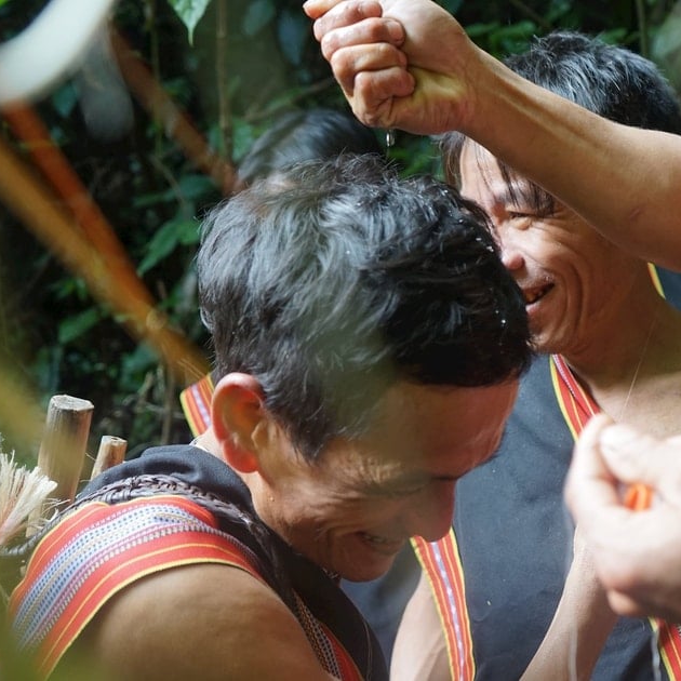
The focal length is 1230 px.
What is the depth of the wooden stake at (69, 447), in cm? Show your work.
Edges: (78, 397), (58, 499)
Physical size ≈ 9.9 cm
Size in pixels = √((78 - 58)² + (499 - 397)²) = 104 px
Distance from the camera = focal length · physical size / size in pixels = 1230 · 9.9 / 104 = 117.1 cm
